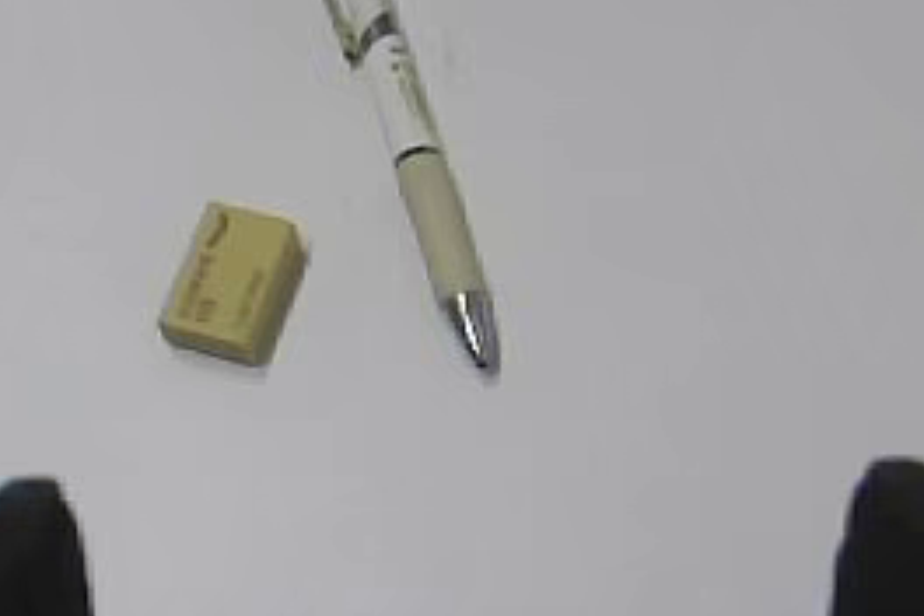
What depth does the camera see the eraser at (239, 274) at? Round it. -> Roughly 37 cm.
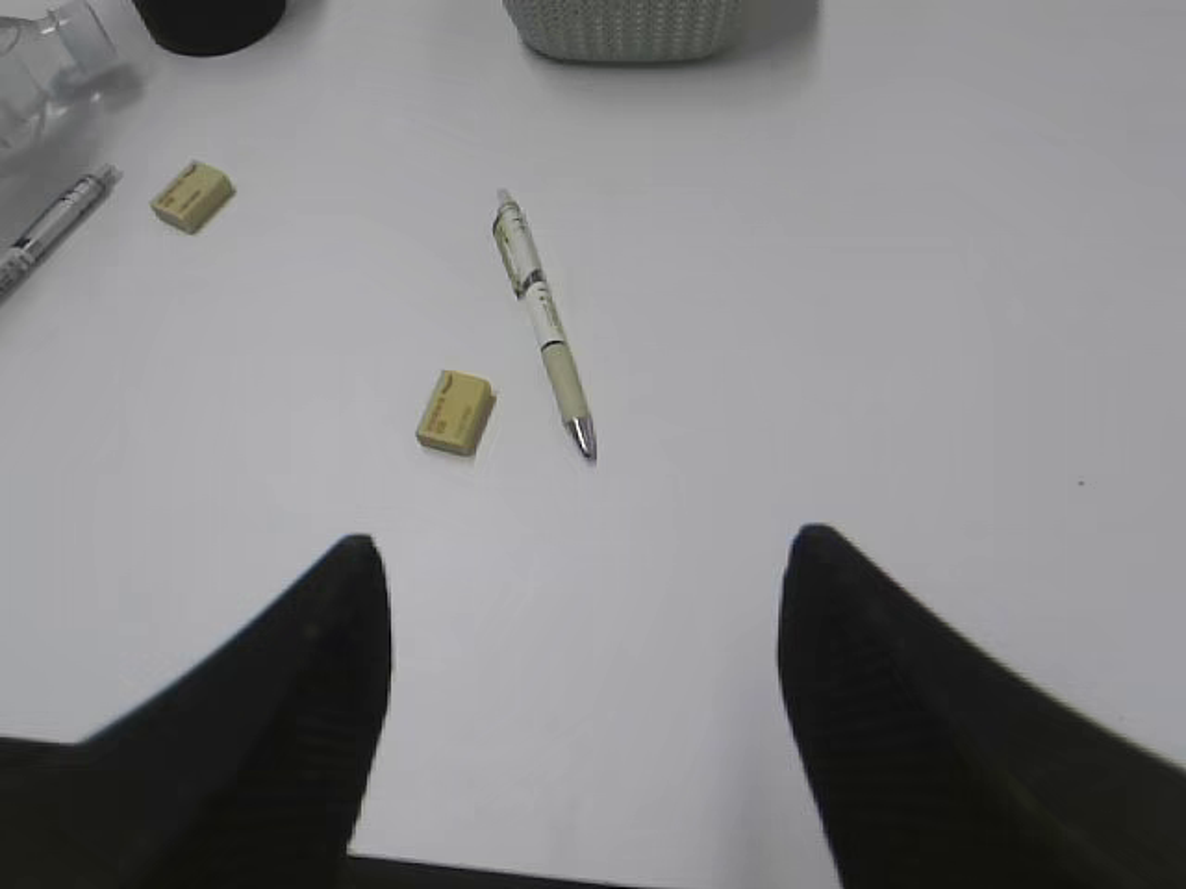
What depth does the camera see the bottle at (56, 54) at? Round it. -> Roughly 49 cm.
